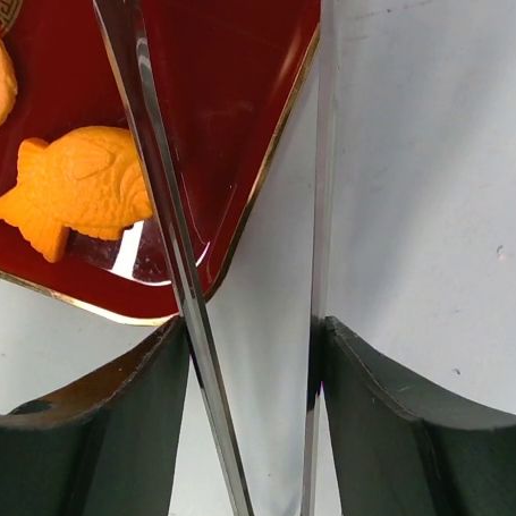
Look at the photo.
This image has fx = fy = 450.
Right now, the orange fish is 7.0 cm from the gripper tips.
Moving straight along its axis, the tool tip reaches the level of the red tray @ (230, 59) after 6.3 cm.
